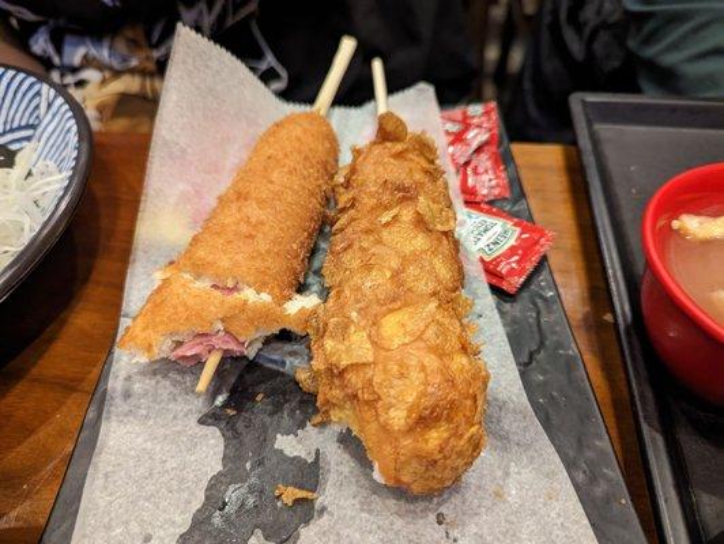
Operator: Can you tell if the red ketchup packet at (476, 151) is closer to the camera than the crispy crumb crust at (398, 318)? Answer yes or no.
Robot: No
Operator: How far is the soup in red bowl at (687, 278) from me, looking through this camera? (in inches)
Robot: 12.0 in
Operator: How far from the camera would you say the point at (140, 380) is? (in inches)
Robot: 12.8 in
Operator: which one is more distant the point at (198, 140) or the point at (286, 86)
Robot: The point at (286, 86)
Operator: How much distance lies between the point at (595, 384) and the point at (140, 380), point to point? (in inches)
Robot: 6.6 in
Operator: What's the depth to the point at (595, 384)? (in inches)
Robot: 13.1 in
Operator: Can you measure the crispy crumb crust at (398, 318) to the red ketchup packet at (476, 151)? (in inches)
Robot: 5.4 in
